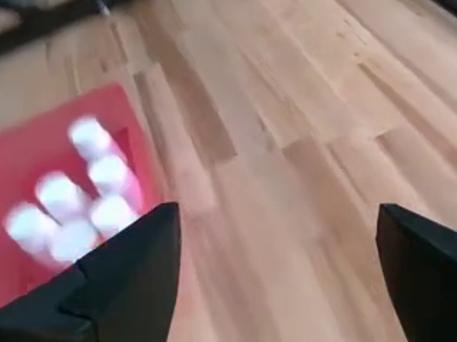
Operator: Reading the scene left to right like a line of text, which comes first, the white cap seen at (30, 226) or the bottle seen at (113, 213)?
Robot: The white cap.
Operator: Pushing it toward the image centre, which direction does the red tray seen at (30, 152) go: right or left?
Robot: Right.
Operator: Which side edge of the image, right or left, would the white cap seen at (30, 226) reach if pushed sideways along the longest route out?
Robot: Right.
